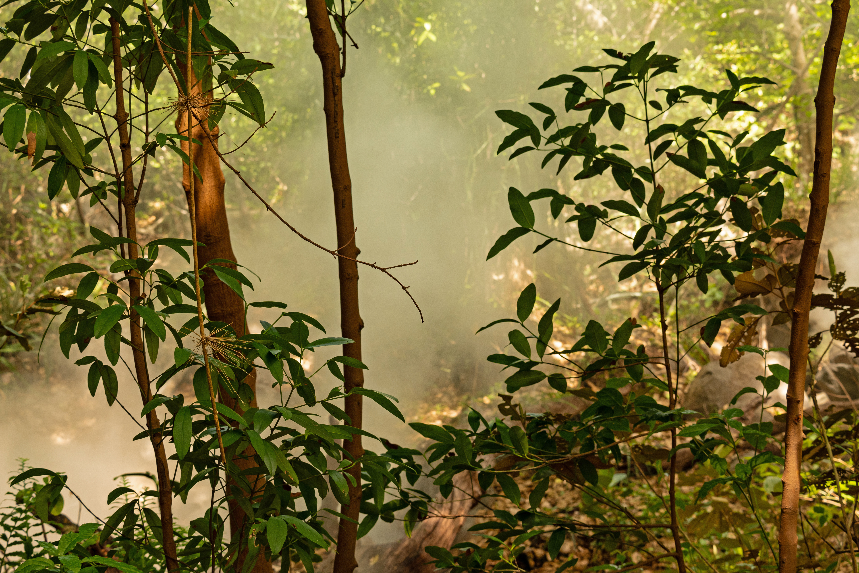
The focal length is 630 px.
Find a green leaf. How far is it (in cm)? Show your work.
Position in the image: (380, 400)
Endpoints: (352, 388), (405, 418)
Span in the image = sqrt((405 - 352)^2 + (418 - 388)^2) = 61 px
Actual span ≈ 7.9 cm
Distance from the camera = focal length * actual span / span in the image = 630 * 7.9 / 61 = 81.6 cm
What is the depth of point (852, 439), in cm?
100.0
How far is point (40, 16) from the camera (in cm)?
86.6
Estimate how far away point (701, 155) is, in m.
0.943
